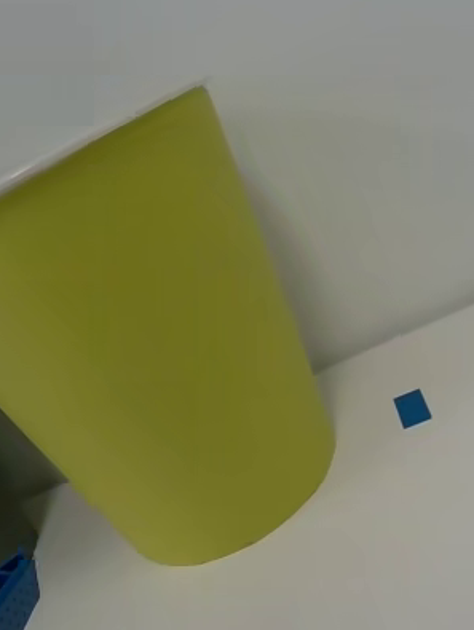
The spot at pixel 102,458 is how far from the camera?
A) 32.4 cm B) 71.2 cm
A
Please give distance of the light green bin near 147,351 from the spot at pixel 375,18.
A) 26.9 cm B) 17.7 cm C) 11.7 cm
A
What depth would a depth sensor at the camera report for the light green bin near 147,351?
A) 29.6 cm B) 58.7 cm
A
What's the camera's distance to the spot at pixel 337,590?
A) 59.9 cm B) 29.0 cm
B
